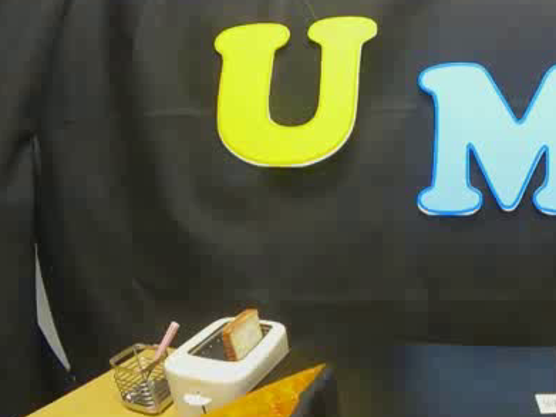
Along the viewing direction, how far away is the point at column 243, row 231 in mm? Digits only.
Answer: 841
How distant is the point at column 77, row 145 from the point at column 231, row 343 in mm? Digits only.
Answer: 653
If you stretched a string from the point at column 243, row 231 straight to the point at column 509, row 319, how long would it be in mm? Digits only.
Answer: 504
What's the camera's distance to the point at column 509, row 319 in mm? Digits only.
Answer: 692
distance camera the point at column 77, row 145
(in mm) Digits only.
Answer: 972
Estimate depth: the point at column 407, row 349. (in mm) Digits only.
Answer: 520
